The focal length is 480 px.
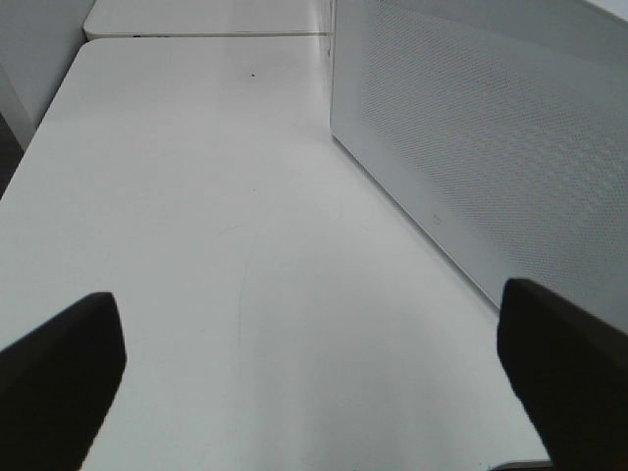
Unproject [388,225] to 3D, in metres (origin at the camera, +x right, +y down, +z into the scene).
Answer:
(0.071, 0.010, 0.456)

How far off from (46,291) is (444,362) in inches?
12.90

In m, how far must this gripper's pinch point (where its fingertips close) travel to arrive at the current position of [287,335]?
0.268

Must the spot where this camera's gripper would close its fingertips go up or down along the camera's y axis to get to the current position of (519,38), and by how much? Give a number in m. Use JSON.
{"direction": "up", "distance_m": 0.132}

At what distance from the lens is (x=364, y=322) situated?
38.8 centimetres

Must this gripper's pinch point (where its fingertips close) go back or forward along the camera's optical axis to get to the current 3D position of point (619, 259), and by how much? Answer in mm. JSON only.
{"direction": "forward", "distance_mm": 154}

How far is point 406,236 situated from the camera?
1.463 ft

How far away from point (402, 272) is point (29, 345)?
1.160 ft

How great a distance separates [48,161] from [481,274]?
44.7 cm

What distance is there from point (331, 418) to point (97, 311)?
0.873 feet

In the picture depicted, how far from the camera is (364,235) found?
448mm

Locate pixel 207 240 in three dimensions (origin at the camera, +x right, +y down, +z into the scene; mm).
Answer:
(-96, 25, 445)

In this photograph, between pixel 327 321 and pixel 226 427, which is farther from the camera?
pixel 327 321

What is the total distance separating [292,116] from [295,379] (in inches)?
12.47

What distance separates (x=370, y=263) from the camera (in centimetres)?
42.6

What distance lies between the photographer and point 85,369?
103mm

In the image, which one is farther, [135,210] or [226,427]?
[135,210]

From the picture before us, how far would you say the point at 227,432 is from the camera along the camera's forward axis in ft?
1.090

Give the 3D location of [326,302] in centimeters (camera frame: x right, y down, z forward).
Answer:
(1.2, 7.3, 40.0)

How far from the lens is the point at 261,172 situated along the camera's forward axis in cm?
50.5

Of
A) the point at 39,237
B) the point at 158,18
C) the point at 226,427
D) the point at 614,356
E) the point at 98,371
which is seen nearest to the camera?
the point at 614,356

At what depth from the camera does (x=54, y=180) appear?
500 millimetres

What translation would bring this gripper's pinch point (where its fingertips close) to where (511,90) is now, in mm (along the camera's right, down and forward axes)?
(122, -107, 177)

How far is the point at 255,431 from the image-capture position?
33.3 cm

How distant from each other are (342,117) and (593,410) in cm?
43.8

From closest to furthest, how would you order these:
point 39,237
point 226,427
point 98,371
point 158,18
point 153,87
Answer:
point 98,371
point 226,427
point 39,237
point 153,87
point 158,18
